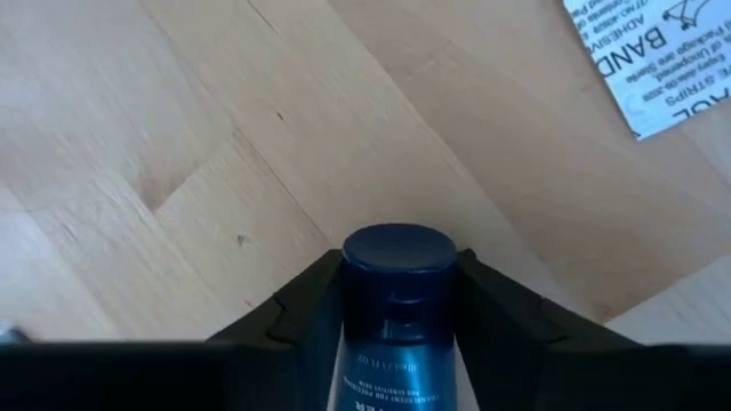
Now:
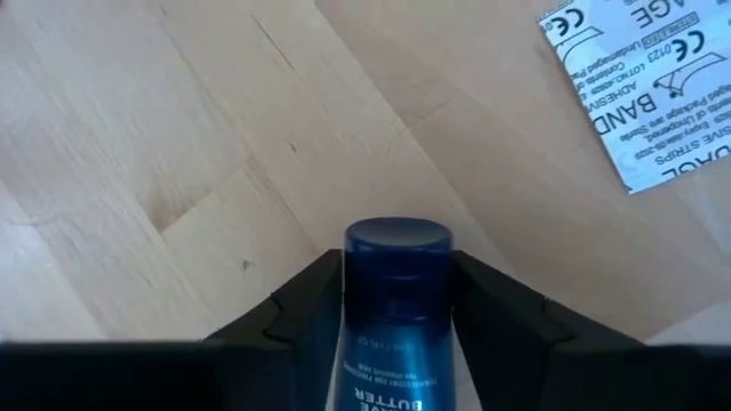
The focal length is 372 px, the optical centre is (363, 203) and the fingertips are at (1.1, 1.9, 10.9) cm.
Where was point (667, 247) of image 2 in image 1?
[679, 194]
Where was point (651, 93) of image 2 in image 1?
[660, 26]
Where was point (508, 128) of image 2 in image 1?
[505, 77]
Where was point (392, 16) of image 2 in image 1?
out of view
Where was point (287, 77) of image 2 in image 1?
[268, 39]
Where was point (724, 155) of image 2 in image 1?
out of view
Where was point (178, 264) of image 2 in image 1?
[173, 242]
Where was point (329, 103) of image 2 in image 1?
[314, 65]
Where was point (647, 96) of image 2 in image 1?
[655, 30]
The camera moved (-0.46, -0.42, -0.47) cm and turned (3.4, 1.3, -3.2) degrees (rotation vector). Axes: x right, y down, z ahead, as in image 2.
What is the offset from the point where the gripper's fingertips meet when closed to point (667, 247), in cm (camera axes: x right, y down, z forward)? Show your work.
Match in image 1: (679, 194)
Lens distortion: small
With the camera's turn undone = (679, 194) rotated by (-3.4, -1.3, 3.2) degrees = (665, 233)
Shift in y = 233 - 247 = -14 px
Pixels from centre = 233 - 203 = 30 px
Depth = (focal length · move down - pixels from centre · move ahead) / shift = (372 · (-0.42) - 30 · (-0.47)) / (-14) = (-156.24 - (-14.1)) / (-14) = -142.14 / (-14) = 10.2 cm
Right of the camera = (x - centre x) · depth / focal length = (667 - 363) · 10.2 / 372 = 8.3 cm
Down from the camera = (y - centre y) · depth / focal length = (247 - 203) · 10.2 / 372 = 1.2 cm
From the fingertips = (right, down, depth) - fingertips = (8.3, 1.2, 10.2) - (1.1, 1.9, 10.9) = (7.2, -0.7, -0.7) cm
If I closed now, would that point be between the fingertips? no
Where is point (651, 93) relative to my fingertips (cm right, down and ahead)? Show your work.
Match in image 1: (660, 26)
Lens distortion: small
With the camera's turn undone = (660, 26) rotated by (-3.4, -1.3, 3.2) degrees = (648, 71)
Shift in y = 71 - 93 = -22 px
Pixels from centre = 71 - 203 = -132 px
Depth = (focal length · move down - pixels from centre · move ahead) / shift = (372 · (-0.42) - (-132) · (-0.47)) / (-22) = (-156.24 - 62.04) / (-22) = -218.28 / (-22) = 9.9 cm
Right of the camera = (x - centre x) · depth / focal length = (651 - 363) · 9.9 / 372 = 7.7 cm
Down from the camera = (y - centre y) · depth / focal length = (93 - 203) · 9.9 / 372 = -2.9 cm
From the fingertips = (right, down, depth) - fingertips = (7.7, -2.9, 9.9) - (1.1, 1.9, 10.9) = (6.6, -4.8, -1.0) cm
If I closed now, would that point be between the fingertips? no
